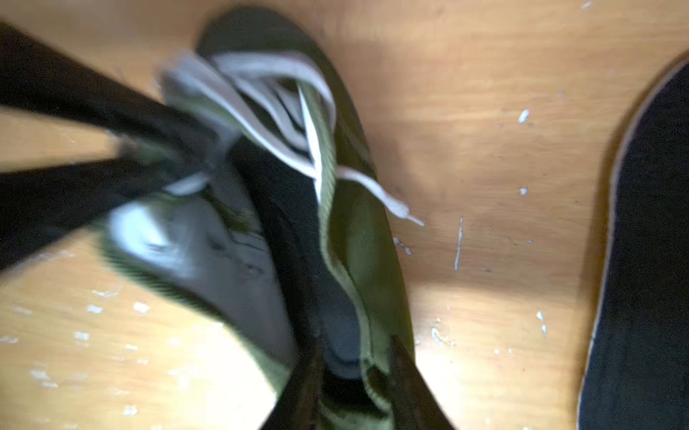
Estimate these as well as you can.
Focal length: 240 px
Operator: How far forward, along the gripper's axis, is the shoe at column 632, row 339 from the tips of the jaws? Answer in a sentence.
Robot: Counting only the direction the gripper points, the shoe at column 632, row 339 is ahead of the jaw tips by 2.9 cm.
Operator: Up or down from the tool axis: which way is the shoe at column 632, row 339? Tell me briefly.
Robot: Move the gripper down.
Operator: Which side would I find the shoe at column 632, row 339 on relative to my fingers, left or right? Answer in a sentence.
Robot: In the photo, the shoe at column 632, row 339 is found to the right of the gripper.
